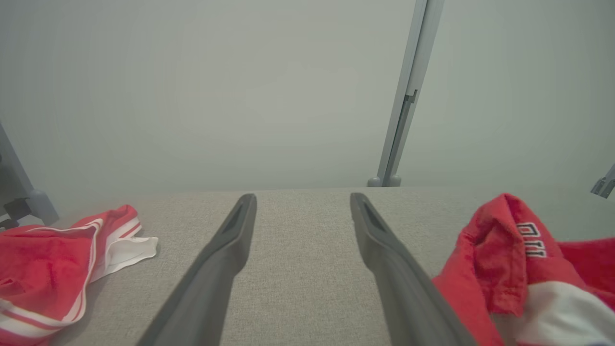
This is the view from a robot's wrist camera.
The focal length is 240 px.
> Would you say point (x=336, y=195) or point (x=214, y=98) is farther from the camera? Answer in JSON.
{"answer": "point (x=214, y=98)"}
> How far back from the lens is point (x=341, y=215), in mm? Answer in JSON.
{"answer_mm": 355}
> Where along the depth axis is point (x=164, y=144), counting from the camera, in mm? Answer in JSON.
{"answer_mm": 613}
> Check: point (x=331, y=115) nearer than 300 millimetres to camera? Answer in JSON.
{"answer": false}
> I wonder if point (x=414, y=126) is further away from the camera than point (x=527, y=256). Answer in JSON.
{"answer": true}
